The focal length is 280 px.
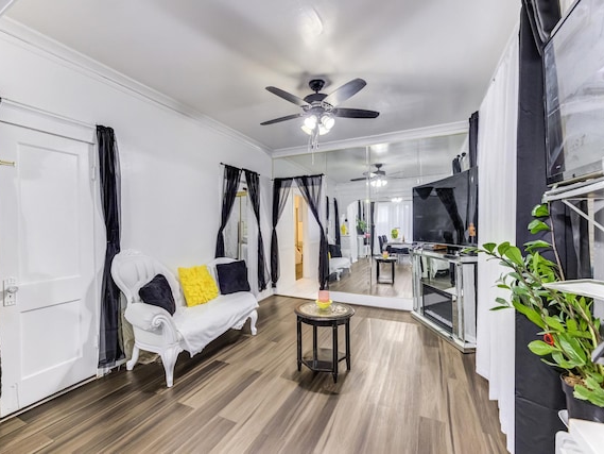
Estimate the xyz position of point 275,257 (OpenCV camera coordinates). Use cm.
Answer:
(-52, 60, 548)

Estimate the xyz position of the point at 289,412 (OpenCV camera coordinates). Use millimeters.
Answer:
(-100, 1414, 2168)

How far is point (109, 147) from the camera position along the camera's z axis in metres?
2.66

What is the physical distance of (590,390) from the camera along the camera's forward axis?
90cm

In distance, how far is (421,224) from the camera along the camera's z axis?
4150mm

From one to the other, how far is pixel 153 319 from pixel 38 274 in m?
0.96

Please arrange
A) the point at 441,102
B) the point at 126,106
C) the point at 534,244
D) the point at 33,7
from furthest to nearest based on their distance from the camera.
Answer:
the point at 441,102
the point at 126,106
the point at 33,7
the point at 534,244

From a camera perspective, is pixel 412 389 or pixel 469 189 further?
pixel 469 189

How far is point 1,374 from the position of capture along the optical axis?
1990mm

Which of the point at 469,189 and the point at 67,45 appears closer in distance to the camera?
the point at 67,45

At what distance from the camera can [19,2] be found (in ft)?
6.19

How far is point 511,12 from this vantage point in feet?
6.72

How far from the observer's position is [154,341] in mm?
2561

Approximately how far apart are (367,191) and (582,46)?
4036 millimetres

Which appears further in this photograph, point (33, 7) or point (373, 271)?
point (373, 271)

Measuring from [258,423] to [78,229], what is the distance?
88.7 inches

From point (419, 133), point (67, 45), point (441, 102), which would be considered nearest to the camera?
point (67, 45)

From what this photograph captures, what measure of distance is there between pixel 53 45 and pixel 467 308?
185 inches

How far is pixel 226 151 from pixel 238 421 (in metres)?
3.60

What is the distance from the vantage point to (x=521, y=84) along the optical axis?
4.86 feet

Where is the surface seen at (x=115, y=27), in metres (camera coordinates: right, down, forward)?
(-1.43, -1.52, 2.13)

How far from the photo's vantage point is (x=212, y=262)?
389cm

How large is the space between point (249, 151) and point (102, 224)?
2.85 metres
